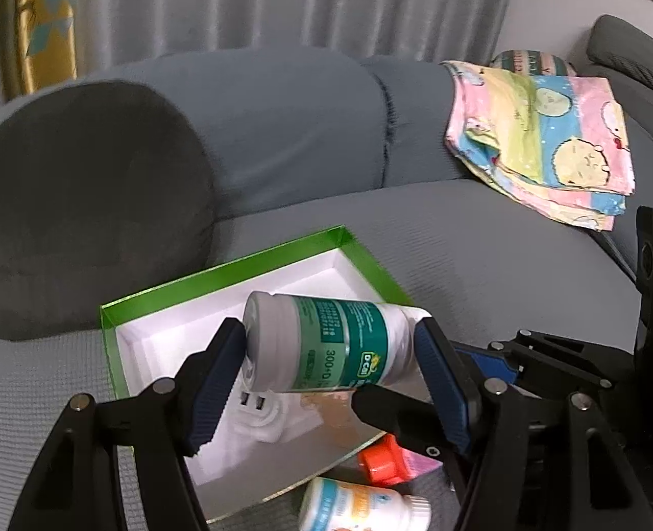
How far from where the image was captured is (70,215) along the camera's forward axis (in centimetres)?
21.6

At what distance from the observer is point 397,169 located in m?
0.537

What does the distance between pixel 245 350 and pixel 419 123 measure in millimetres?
513

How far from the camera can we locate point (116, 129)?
0.242 m

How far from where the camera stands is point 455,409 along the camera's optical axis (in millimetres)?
69

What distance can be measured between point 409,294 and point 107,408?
338 millimetres

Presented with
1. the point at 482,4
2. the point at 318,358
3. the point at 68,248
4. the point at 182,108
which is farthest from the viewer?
the point at 482,4

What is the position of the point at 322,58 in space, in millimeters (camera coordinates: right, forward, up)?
(-9, 445, 346)

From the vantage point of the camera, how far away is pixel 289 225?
423 millimetres

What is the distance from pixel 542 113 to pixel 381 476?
82.1cm

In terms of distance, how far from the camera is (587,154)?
51.4 centimetres

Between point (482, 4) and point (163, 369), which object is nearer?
point (163, 369)

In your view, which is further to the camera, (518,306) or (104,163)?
(518,306)

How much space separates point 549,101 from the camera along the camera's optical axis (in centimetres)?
56.1

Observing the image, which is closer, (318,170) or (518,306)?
(518,306)

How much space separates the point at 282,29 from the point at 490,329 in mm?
833

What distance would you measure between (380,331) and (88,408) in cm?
10.0

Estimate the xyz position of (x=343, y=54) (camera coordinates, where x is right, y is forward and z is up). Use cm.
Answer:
(2.9, 47.8, 38.3)

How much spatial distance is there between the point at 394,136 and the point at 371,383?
1.578 ft

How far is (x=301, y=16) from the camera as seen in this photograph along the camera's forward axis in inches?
25.35

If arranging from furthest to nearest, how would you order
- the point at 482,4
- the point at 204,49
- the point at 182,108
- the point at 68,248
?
the point at 482,4 → the point at 204,49 → the point at 182,108 → the point at 68,248

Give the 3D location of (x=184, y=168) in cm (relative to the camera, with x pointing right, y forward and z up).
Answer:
(-13.0, 25.5, 8.6)

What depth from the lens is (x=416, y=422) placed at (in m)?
0.091
